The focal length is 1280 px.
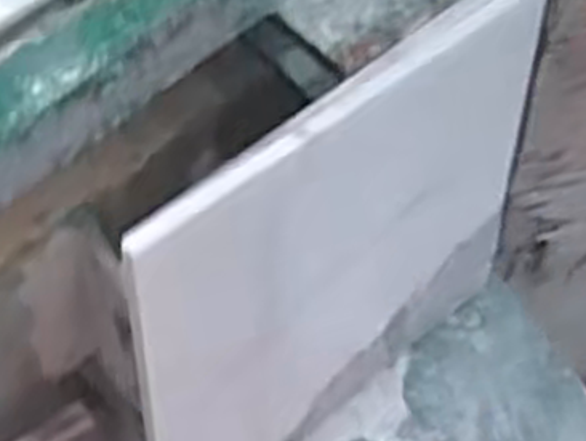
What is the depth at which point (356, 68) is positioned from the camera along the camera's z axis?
687 millimetres

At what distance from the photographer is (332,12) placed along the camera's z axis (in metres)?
0.69

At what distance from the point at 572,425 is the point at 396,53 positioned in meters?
0.39

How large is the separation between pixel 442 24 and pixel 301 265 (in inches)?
6.15

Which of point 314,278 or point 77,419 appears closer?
point 314,278

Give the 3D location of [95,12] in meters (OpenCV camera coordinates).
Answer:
(-0.097, -0.102, 0.621)

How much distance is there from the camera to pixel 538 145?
0.92 m

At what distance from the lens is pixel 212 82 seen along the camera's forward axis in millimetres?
769

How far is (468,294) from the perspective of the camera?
962 millimetres

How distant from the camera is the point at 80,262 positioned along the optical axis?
2.594 feet

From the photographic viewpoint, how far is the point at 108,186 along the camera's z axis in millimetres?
765

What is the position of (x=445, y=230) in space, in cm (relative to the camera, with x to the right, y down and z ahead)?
(10.4, 0.6, 86.7)

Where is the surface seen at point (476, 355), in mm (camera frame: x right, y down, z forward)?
(137, 100, 961)

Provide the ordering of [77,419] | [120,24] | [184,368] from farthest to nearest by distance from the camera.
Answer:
[77,419] > [184,368] > [120,24]

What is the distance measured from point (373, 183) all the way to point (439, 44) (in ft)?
0.29

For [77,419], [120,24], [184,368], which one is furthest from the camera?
[77,419]

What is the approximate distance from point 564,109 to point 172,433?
353 mm

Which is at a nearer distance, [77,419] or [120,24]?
[120,24]

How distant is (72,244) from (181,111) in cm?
10.3

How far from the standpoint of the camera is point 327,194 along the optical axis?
0.69 metres

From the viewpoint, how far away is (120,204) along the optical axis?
777 millimetres

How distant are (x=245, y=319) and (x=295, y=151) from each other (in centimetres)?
11.8
